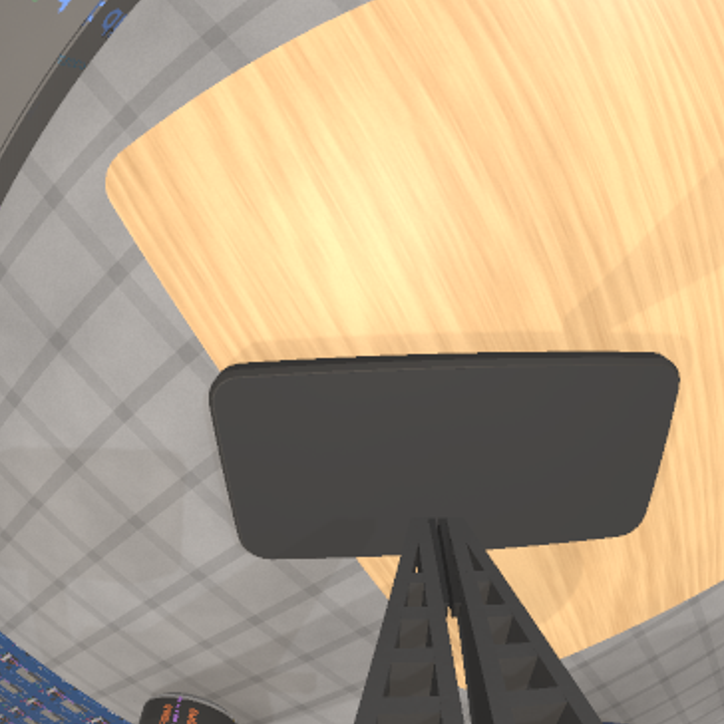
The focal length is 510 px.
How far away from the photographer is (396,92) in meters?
0.117

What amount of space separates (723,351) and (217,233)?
0.523 ft

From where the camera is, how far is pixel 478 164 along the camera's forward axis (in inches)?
4.87

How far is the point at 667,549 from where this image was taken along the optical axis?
17.1 centimetres

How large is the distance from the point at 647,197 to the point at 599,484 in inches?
3.54

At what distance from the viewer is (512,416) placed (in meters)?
0.140

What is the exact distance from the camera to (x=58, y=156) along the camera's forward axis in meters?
0.120

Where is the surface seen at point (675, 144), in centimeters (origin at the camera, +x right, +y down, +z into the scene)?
(8.7, -6.5, 11.9)

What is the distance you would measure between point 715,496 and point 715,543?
2.9 cm

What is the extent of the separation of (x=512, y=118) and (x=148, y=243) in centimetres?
10.1

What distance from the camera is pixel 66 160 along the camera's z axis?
0.121 m

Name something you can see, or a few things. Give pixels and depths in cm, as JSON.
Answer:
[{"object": "phone", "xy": [440, 448], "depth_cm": 14.4}]

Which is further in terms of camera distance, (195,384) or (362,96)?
(195,384)

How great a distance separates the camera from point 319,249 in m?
0.132

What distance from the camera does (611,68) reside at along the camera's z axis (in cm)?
11.2

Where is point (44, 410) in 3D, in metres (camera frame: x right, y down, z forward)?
(-0.106, 0.013, 0.149)
